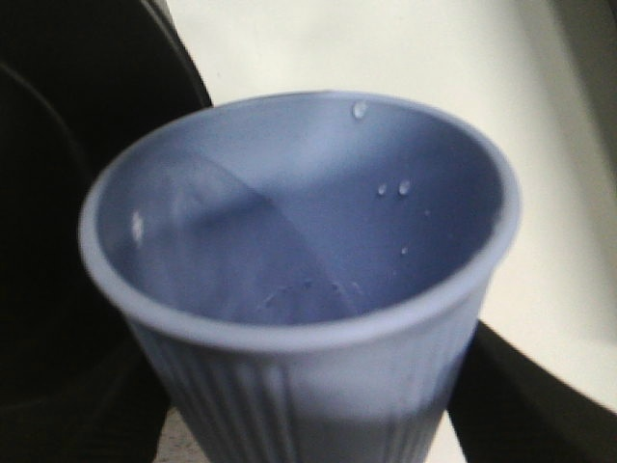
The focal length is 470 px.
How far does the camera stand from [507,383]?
0.273 feet

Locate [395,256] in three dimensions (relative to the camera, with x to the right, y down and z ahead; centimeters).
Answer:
(2.4, 1.0, 13.7)

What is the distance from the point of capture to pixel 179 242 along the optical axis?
0.130 m

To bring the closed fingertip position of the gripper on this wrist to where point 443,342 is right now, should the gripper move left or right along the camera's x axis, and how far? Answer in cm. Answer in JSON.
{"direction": "right", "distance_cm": 2.2}

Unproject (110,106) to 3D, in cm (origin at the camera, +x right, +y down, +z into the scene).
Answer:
(-9.1, -5.2, 21.5)

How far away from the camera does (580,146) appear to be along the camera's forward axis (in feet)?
0.988

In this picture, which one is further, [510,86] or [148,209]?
[510,86]

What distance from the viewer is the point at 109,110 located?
21.6 cm

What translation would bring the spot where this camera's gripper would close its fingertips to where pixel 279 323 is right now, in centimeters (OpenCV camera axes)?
(-1.2, 0.2, 3.8)

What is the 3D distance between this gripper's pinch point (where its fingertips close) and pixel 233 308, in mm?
38

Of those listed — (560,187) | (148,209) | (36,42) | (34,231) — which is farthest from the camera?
(560,187)

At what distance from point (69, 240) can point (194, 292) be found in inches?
5.33

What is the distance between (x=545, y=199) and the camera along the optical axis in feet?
1.038

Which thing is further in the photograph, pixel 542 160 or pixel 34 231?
pixel 542 160

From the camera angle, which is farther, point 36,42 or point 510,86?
point 510,86

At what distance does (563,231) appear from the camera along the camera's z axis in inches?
12.39

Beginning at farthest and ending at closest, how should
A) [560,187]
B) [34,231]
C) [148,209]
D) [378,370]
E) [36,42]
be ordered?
[560,187] > [34,231] > [36,42] > [148,209] > [378,370]

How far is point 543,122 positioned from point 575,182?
44 millimetres

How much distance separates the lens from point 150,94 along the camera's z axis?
0.203m

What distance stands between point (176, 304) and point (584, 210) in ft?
0.920

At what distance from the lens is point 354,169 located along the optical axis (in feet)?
0.459

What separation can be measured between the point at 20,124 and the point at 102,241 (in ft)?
0.566

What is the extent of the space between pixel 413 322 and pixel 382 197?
6.9 centimetres

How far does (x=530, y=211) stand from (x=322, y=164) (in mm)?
231

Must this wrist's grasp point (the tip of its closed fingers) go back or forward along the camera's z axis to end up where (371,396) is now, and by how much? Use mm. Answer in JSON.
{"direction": "back", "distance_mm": 40}

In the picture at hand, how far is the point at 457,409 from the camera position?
10.6 cm

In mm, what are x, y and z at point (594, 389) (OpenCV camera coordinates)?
(193, 115, 325)
